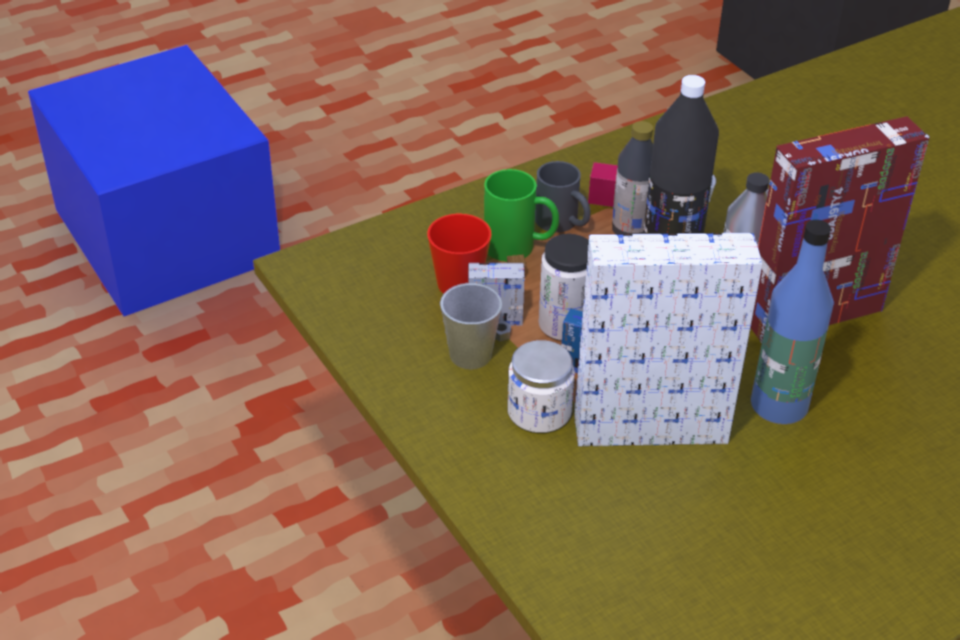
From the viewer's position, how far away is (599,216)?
7.235 ft

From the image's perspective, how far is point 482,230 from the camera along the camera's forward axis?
2.047 m

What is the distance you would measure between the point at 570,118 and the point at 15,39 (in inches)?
61.09

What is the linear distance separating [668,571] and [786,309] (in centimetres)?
35.3

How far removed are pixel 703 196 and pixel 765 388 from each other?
1.010ft

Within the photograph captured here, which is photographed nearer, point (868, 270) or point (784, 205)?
point (784, 205)

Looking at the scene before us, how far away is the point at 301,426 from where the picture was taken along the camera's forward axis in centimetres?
288.1

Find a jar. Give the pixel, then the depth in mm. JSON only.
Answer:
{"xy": [540, 386], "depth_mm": 1810}

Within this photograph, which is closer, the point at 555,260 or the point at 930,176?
the point at 555,260

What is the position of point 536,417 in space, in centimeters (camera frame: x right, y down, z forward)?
(7.3, 12.5, 184.4)

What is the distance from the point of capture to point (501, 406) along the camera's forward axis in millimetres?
1903

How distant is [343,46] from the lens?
393.4 centimetres

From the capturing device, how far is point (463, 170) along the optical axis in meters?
3.522

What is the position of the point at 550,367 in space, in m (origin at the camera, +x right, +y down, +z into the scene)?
(0.090, 0.060, 1.822)

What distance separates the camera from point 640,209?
2.123m

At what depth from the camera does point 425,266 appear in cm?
211.3

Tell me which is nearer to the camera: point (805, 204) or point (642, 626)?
point (642, 626)

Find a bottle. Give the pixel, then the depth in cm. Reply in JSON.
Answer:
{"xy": [795, 333], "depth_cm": 177.8}

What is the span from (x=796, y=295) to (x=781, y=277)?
0.170 meters
